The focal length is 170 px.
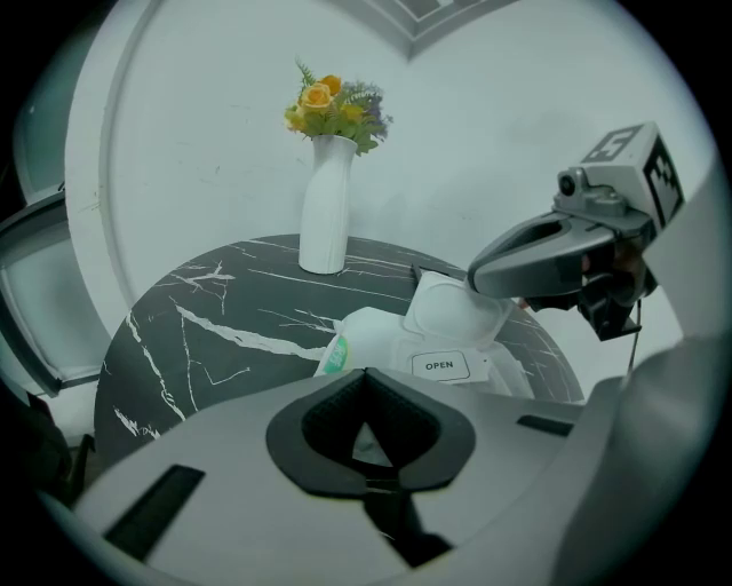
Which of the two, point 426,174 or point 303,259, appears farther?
point 426,174

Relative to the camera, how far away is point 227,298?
0.203 metres

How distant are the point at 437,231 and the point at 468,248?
0.132m

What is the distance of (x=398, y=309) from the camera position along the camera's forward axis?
0.867 feet

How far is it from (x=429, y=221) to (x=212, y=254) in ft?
2.258

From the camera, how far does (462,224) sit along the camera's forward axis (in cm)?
52.7

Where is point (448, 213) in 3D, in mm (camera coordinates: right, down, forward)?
(301, -273, 553)

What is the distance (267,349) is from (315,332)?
0.182 ft

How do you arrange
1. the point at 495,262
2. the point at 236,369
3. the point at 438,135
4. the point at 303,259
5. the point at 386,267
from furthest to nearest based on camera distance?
the point at 438,135 > the point at 386,267 > the point at 303,259 > the point at 236,369 > the point at 495,262

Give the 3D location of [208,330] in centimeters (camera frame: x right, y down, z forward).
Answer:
(-17.4, 4.6, 15.1)

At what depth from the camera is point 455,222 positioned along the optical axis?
0.543 meters

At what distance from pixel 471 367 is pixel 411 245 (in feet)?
2.090

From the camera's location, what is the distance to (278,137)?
1.193 ft

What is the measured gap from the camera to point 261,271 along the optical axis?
285 mm

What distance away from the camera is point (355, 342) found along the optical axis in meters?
0.128

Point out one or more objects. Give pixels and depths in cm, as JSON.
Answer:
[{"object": "wet wipes pack", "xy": [372, 338], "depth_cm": 13.4}]

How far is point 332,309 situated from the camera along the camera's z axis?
233mm

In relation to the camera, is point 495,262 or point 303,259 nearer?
point 495,262
